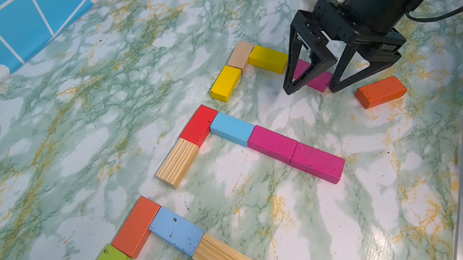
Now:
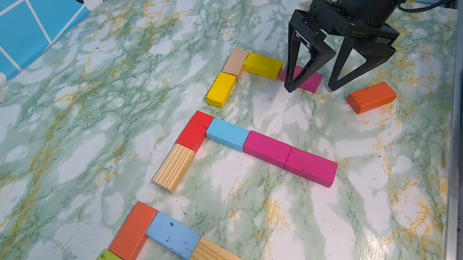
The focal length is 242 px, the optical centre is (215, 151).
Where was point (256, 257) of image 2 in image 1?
[261, 254]
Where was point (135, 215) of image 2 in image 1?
[138, 210]
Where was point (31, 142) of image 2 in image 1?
[34, 135]
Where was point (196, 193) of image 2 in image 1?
[199, 188]
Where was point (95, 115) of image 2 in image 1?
[98, 108]
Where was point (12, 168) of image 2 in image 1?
[15, 161]
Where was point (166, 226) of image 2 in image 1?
[169, 221]
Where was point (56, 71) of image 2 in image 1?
[58, 64]
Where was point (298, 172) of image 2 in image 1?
[305, 168]
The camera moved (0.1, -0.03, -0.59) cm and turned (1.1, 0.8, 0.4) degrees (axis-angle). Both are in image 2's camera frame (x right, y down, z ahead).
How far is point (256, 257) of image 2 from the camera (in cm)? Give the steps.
In image 1: (261, 254)
Lens distortion: small, but non-square pixels can throw off triangulation
Depth by eye ≈ 27.3 cm
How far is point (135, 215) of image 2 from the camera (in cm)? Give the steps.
In image 1: (138, 210)
Lens distortion: small
With the camera's turn undone = (138, 210) rotated by (-1.1, -0.8, -0.4) degrees = (134, 216)
Parallax in x = 134 - 135 = -1 px, too small to triangulate
Depth by eye ≈ 29.3 cm
